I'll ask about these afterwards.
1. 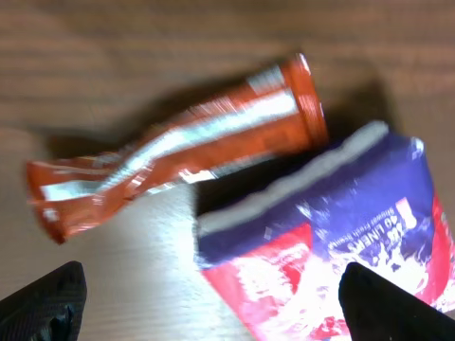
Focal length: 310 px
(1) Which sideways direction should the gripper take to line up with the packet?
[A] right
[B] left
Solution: A
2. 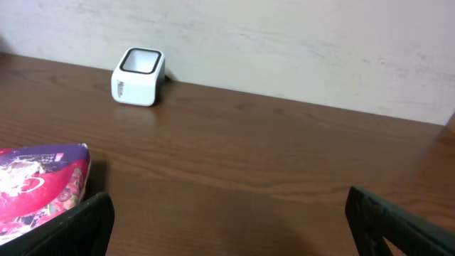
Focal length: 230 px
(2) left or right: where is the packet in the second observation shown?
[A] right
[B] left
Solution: B
